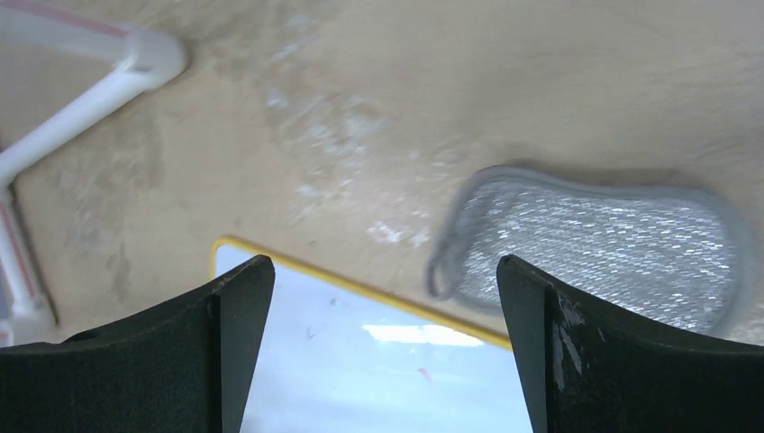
How far apart are the fingertips and the whiteboard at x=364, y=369?
17.3 centimeters

